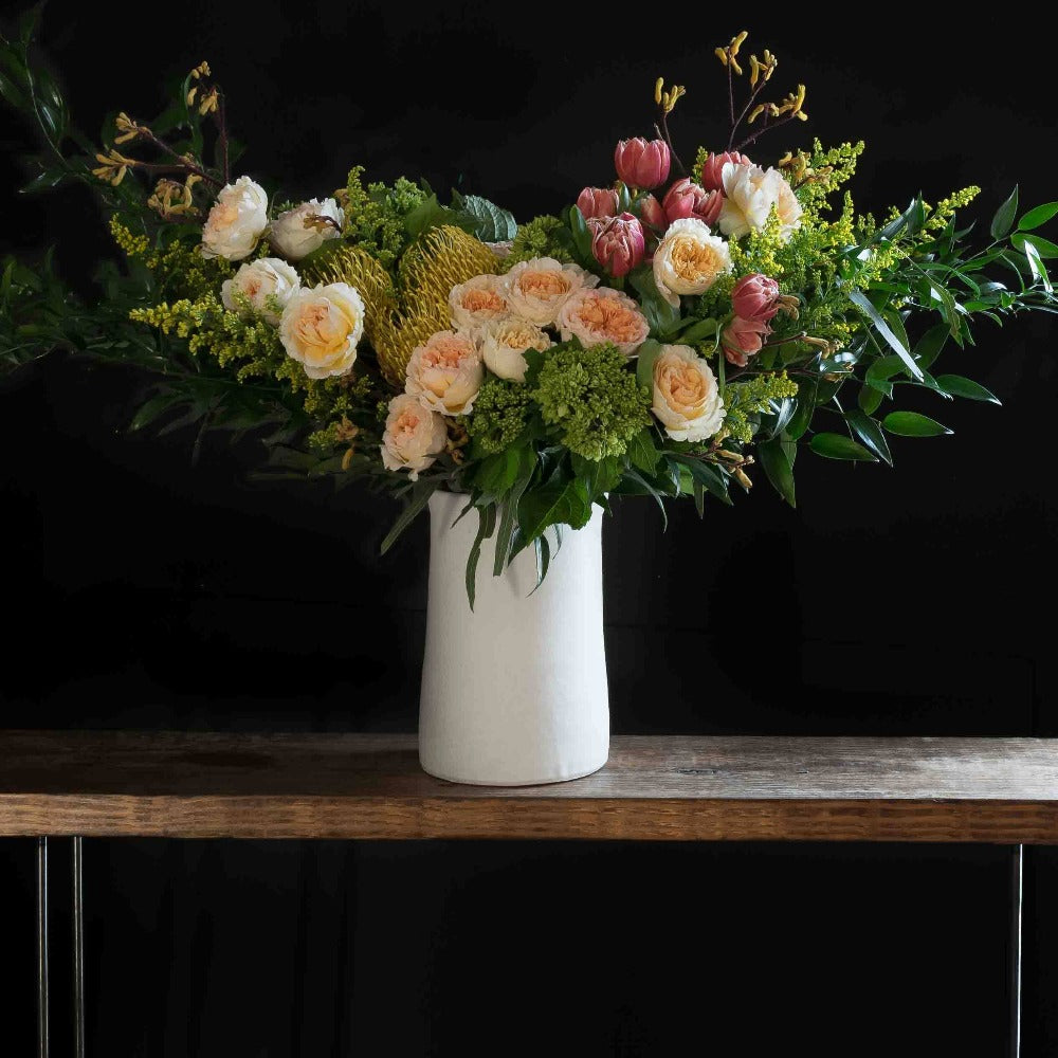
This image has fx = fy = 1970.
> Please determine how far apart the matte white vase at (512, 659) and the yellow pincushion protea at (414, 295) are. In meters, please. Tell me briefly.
approx 0.33m
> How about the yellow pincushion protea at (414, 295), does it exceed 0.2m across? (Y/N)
N
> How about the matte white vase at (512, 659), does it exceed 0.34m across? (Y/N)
N
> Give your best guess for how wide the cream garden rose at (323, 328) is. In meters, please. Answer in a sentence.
My estimate is 0.08m.
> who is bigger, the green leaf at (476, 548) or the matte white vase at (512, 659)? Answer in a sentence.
The matte white vase is bigger in reality.
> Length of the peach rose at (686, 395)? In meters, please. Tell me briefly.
Roughly 0.08m at its longest.
